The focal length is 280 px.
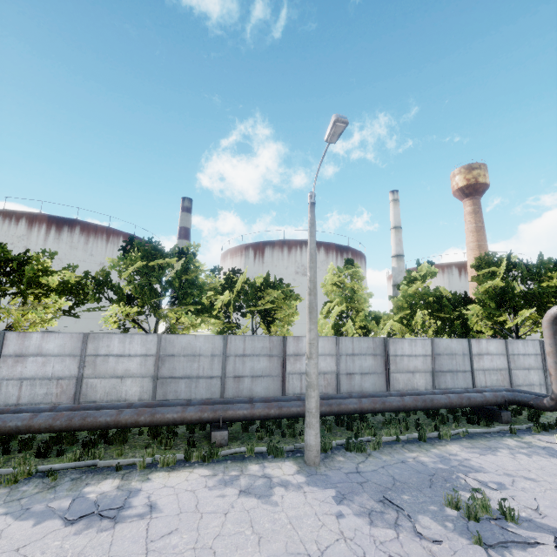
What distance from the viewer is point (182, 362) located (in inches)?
490

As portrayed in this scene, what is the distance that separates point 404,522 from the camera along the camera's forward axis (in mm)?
5980

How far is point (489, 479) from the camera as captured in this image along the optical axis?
7785 millimetres

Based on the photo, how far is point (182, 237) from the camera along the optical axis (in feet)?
237

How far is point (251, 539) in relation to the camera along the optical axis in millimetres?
5422

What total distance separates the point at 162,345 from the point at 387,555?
10393 mm

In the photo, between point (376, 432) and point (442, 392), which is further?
point (442, 392)

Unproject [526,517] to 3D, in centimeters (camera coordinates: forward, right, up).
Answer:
(624, 557, -535)

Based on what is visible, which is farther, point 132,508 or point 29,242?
point 29,242

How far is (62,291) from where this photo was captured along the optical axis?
656 inches

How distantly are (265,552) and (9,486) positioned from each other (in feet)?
22.4

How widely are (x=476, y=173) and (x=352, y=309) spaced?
66.0 m

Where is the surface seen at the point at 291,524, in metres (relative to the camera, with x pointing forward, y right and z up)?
(5.86, 0.28, -5.17)

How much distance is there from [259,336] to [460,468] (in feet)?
28.5

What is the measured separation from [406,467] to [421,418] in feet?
19.3

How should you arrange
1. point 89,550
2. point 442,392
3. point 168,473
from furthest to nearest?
point 442,392
point 168,473
point 89,550

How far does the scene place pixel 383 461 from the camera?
28.8 feet

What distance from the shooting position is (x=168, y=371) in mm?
12258

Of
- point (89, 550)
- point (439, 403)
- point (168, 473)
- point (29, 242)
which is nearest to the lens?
point (89, 550)

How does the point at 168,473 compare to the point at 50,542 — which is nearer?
the point at 50,542

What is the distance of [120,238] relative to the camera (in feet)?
257

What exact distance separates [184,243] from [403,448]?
70.3 metres

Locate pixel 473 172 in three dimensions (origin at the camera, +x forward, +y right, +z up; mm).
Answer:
(63500, 44549, 24110)
